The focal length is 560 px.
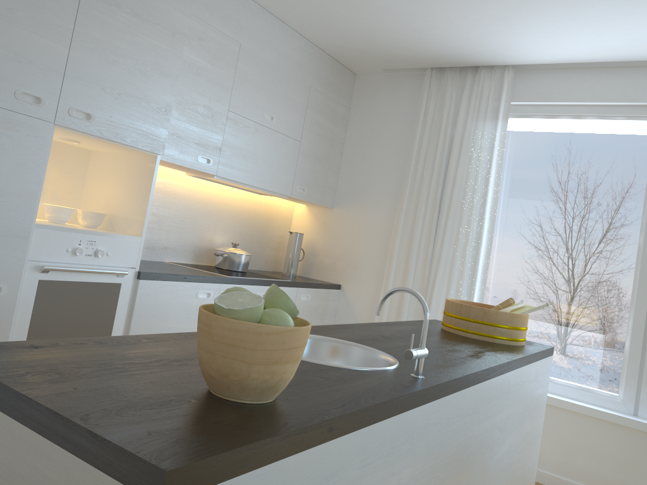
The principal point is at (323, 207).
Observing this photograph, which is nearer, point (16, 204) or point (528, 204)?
point (16, 204)

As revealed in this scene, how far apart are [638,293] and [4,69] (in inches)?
141

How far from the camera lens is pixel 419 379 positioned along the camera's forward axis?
1.38 meters

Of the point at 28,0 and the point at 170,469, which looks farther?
the point at 28,0

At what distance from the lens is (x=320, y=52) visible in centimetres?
425

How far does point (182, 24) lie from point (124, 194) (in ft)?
3.06

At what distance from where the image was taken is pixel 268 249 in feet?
15.1

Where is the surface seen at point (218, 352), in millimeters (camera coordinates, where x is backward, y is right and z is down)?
(-928, -173, 241)

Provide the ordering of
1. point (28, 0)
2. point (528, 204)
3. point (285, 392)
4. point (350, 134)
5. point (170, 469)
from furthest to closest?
point (350, 134)
point (528, 204)
point (28, 0)
point (285, 392)
point (170, 469)

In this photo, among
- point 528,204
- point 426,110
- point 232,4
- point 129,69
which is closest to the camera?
point 129,69

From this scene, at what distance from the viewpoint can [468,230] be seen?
390 centimetres

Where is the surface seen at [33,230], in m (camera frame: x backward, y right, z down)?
(-2.35, -1.22, 0.10)

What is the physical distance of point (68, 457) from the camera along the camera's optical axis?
29.0 inches

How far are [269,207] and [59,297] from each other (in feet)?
7.34

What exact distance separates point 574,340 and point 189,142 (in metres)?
2.72

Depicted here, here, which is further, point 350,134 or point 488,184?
point 350,134

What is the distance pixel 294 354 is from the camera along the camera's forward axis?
0.96 meters

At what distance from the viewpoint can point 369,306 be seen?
4.33 metres

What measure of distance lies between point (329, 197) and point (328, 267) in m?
0.57

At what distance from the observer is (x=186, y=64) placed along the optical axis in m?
3.18

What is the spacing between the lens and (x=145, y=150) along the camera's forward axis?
2.78 metres

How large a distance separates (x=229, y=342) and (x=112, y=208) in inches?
90.2

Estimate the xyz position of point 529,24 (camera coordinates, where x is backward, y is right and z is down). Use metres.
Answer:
(-3.26, 1.20, -1.06)
